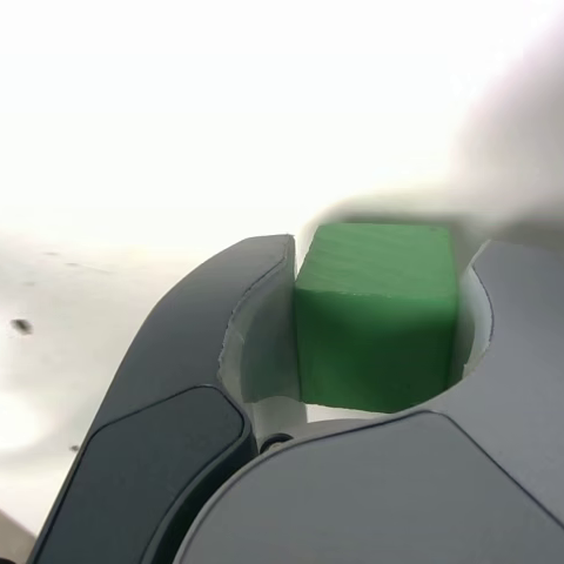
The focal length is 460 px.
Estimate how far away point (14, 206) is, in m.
0.21
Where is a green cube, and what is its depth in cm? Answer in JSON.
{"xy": [376, 293], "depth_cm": 10.4}
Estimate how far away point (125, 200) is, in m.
0.19
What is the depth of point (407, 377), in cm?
11.2
